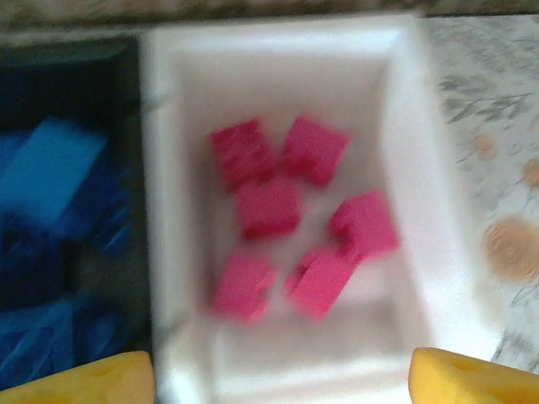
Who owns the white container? I can't tell who owns it from the photo.
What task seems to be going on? Sorting blocks by color
Give me the in-plane correction for aiming the gripper at the far-edge white tray located at 426,237. Right by 0.063 m, up by 0.001 m.
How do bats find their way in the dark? Many bats use echolocation, making sounds and listening for the echoes.
Which way and how far, horizontally and vertically, to line the fingers up with the pink legos located at 269,204? Left by 0.004 m, up by 0.003 m.
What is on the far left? A dark container holding blue items
